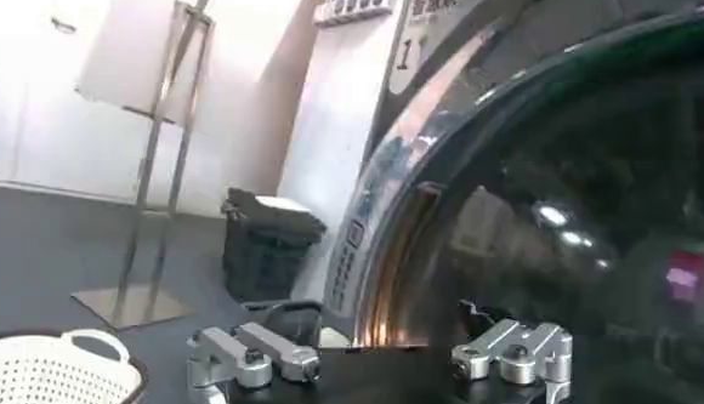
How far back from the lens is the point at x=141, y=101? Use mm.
1340 mm
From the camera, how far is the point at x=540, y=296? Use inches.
14.9 in
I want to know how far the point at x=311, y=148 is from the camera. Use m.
2.024 m
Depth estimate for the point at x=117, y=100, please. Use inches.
50.8 in
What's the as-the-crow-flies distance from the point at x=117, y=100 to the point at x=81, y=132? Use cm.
202.5 cm
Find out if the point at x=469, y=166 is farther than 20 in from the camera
no
